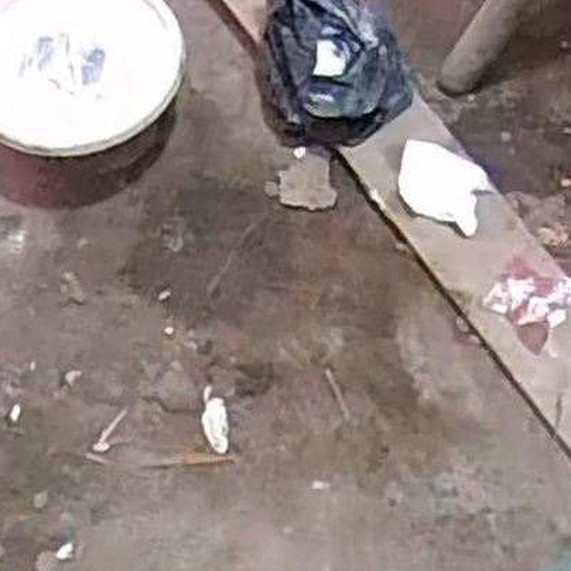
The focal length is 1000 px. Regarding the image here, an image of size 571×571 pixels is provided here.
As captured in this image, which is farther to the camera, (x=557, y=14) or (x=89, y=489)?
(x=557, y=14)

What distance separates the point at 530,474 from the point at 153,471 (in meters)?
0.486

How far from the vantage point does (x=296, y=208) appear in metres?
1.473

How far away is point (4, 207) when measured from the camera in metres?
1.510

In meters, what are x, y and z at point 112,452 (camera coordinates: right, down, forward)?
(-0.223, 0.216, 1.338)

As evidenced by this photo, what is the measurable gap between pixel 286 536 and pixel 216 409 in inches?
7.31

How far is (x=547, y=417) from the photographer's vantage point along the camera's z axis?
1324 millimetres

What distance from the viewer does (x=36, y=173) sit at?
150.7 centimetres

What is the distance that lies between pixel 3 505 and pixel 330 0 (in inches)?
32.54

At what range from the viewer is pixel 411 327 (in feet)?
4.540

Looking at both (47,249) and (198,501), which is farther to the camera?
(47,249)

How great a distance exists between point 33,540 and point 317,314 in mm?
464

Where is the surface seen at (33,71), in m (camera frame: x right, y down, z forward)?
(-0.344, -0.293, 1.386)

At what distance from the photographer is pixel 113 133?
4.467ft

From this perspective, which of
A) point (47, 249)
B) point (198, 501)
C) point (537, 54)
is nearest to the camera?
point (198, 501)

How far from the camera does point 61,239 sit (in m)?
1.473

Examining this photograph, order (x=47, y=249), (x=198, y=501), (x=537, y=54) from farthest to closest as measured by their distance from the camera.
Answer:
(x=537, y=54) > (x=47, y=249) > (x=198, y=501)

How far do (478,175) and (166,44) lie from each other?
18.88 inches

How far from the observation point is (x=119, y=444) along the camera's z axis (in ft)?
4.401

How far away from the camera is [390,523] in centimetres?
129.8

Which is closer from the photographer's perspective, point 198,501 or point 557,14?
point 198,501

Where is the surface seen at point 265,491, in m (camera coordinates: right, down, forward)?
(-0.025, 0.264, 1.321)

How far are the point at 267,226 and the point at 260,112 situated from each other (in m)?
0.181
